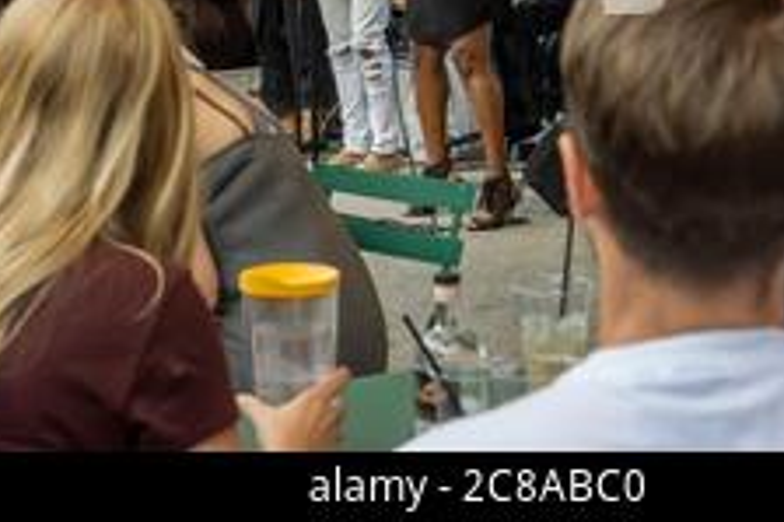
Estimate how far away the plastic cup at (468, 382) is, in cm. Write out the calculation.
Opposite edges: (464, 356), (464, 415)
True size ≈ 7.9 cm
Apparent size = 415 - 356 = 59 px
Focal length ≈ 2130 px
Distance = focal length * true size / apparent size = 2130 * 7.9 / 59 = 285.2 cm
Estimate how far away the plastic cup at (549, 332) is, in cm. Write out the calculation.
Opposite edges: (544, 277), (543, 384)
True size ≈ 14.4 cm
Apparent size = sqrt((544 - 543)^2 + (384 - 277)^2) = 107 px
Distance = focal length * true size / apparent size = 2130 * 14.4 / 107 = 286.7 cm
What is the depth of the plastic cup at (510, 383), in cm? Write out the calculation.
Opposite edges: (507, 360), (507, 402)
True size ≈ 5.8 cm
Apparent size = 402 - 360 = 42 px
Distance = focal length * true size / apparent size = 2130 * 5.8 / 42 = 294.1 cm
